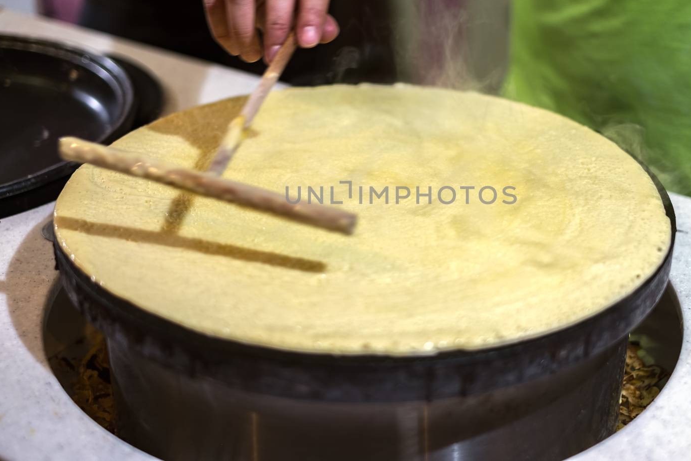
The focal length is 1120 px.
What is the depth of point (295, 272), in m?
0.673
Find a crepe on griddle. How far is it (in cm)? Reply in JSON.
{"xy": [392, 245], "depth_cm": 70.3}
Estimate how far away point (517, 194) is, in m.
0.761
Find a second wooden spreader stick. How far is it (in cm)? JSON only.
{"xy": [218, 164], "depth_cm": 68.7}
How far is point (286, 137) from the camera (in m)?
0.841
